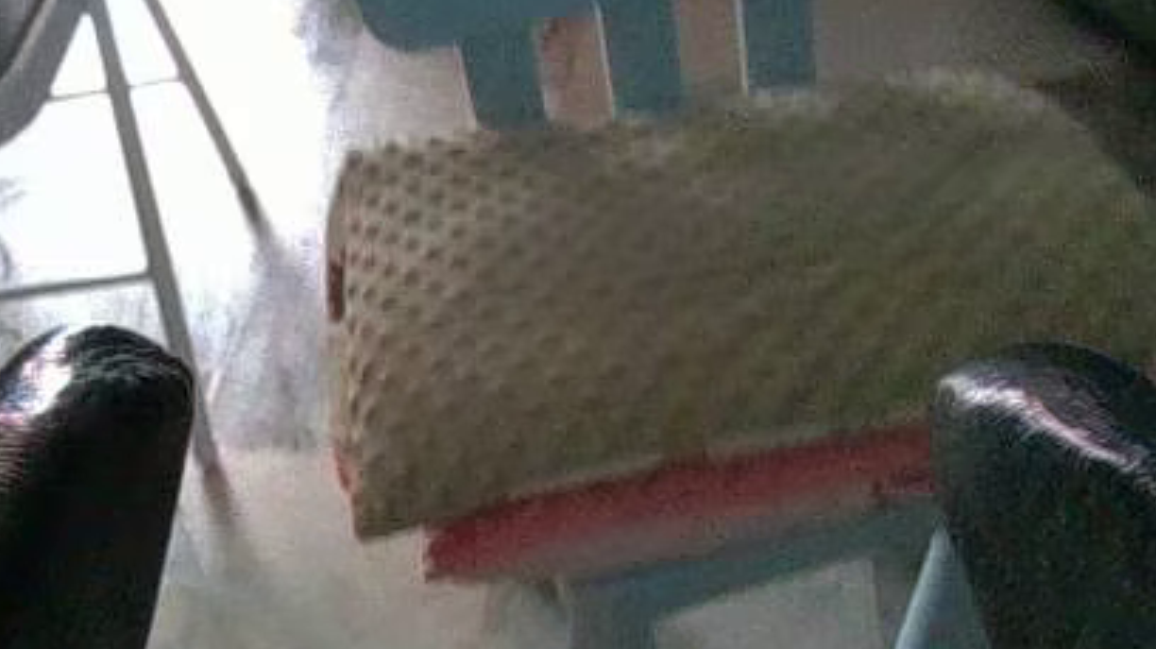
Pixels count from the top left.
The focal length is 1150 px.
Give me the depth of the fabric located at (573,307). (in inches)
22.1in

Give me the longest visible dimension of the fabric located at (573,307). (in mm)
408mm

